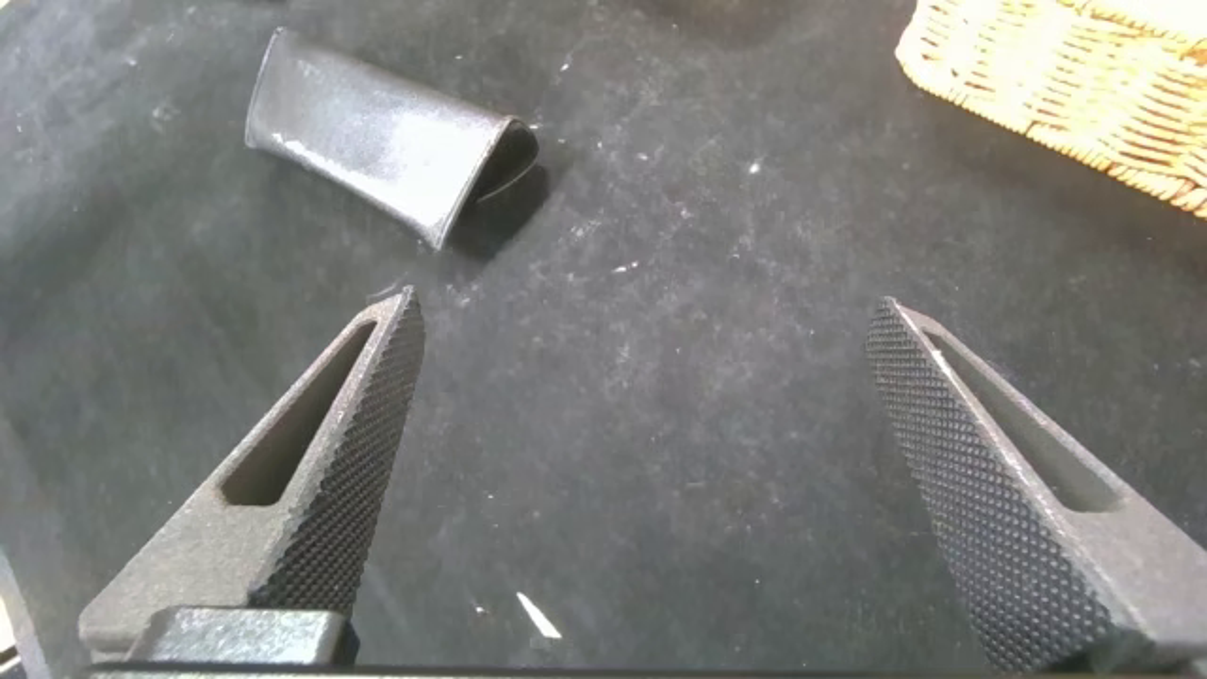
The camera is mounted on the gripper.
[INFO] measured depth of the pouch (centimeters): 29.7
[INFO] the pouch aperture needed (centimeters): 6.1
